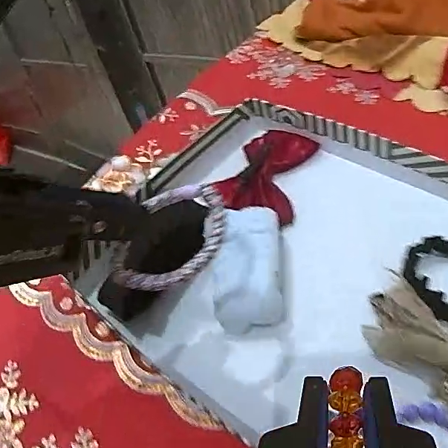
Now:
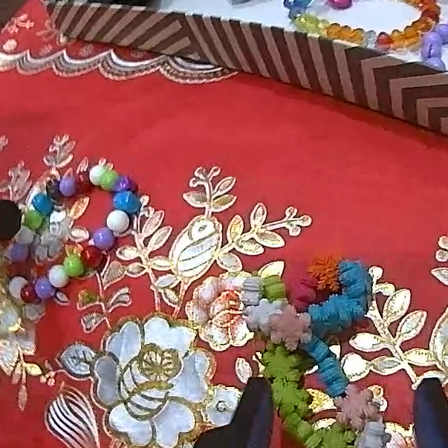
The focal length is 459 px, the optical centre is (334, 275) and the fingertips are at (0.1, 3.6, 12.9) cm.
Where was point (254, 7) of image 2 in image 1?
[246, 344]
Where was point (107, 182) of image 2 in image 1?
out of view
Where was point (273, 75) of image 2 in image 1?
out of view
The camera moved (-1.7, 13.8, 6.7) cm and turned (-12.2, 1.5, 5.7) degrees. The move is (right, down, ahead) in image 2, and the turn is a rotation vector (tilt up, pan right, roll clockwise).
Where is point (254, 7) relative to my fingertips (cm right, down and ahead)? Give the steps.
In image 1: (246, 344)
Lens distortion: too large to triangulate
Depth by eye ≈ 22.3 cm
Right of the camera ≈ -4.5 cm
Down from the camera ≈ -15.0 cm
From the fingertips = (right, down, depth) - fingertips = (-4.5, -15.0, 22.3) - (0.1, 3.6, 12.9) = (-4.6, -18.6, 9.4) cm
Between the fingers? no
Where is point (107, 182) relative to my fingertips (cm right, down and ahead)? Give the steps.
In image 1: out of view, so can't triangulate
Depth by eye ≈ 18.3 cm
Right of the camera ≈ -10.1 cm
Down from the camera ≈ -4.1 cm
From the fingertips = (right, down, depth) - fingertips = (-10.1, -4.1, 18.3) - (0.1, 3.6, 12.9) = (-10.2, -7.7, 5.4) cm
Between the fingers? no
